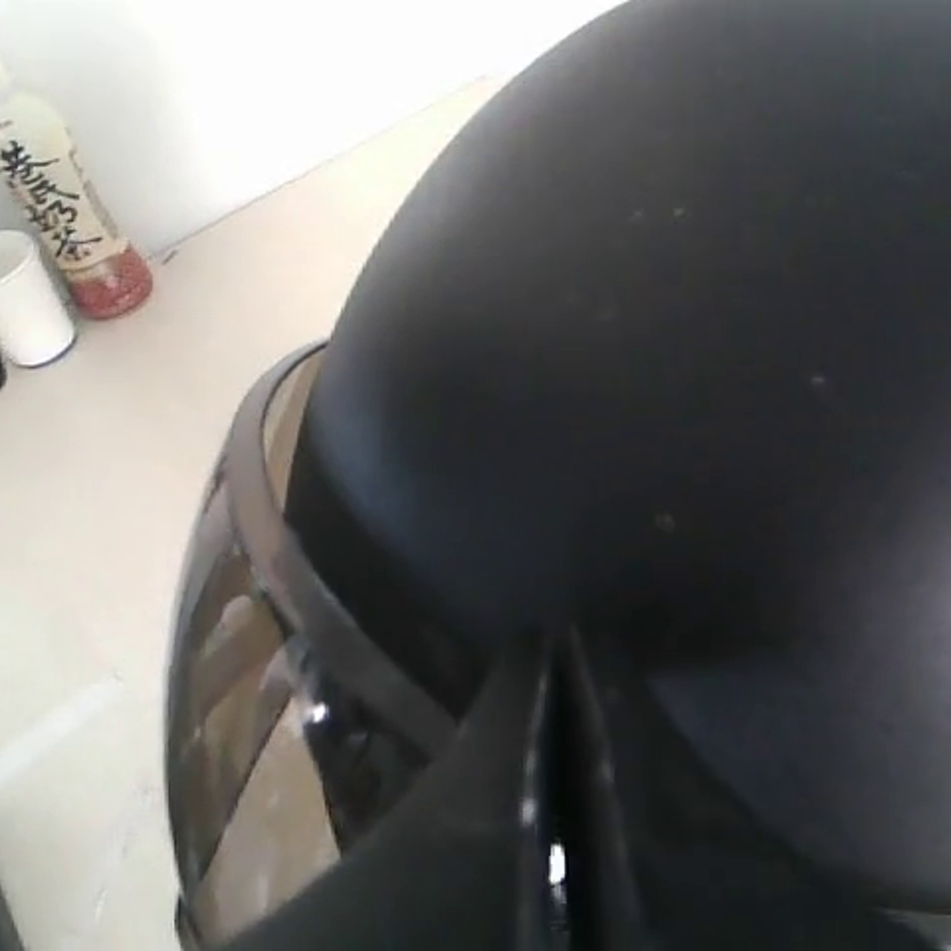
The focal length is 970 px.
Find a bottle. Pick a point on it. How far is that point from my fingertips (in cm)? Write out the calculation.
Where the fingertips would meet: pixel (559, 695), depth ≈ 12.0 cm
Bottle: pixel (50, 191), depth ≈ 73.8 cm
Ahead = object depth - fingertip depth = 73.8 - 12.0 = 61.8 cm
Right of the fingertips ≈ -38.4 cm
Down from the fingertips ≈ -21.5 cm
Distance = sqrt(ahead^2 + right^2 + down^2) = sqrt(61.8^2 + (-38.4)^2 + (-21.5)^2) = 75.9 cm
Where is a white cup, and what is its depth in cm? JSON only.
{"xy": [8, 298], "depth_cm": 73.9}
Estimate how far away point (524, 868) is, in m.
0.068
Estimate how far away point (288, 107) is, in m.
0.906
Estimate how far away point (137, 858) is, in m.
0.513
